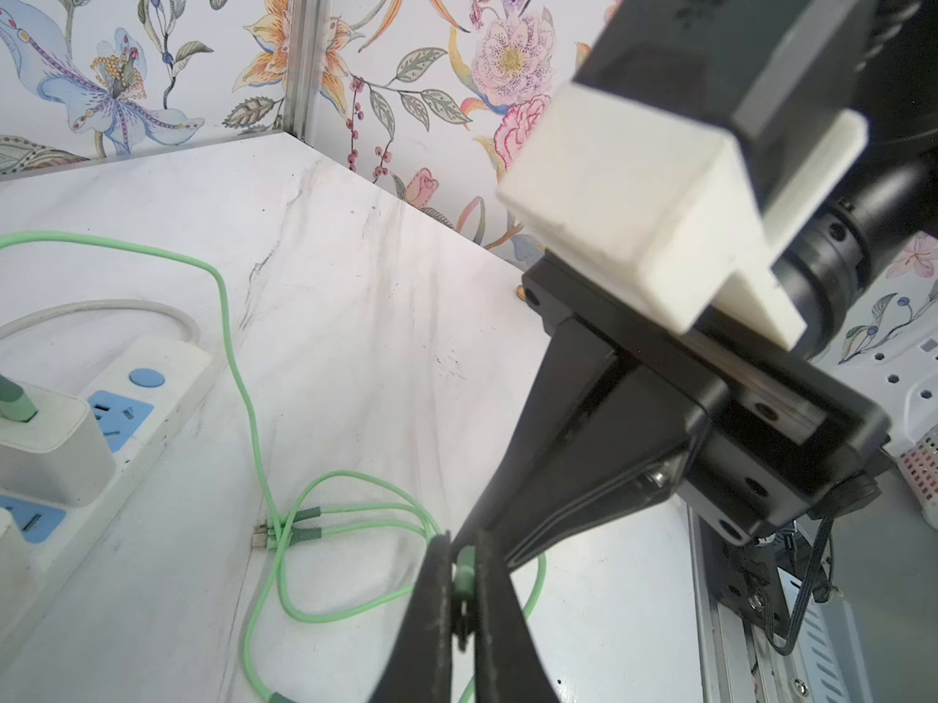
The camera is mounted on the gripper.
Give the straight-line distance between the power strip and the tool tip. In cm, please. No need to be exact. About 23cm
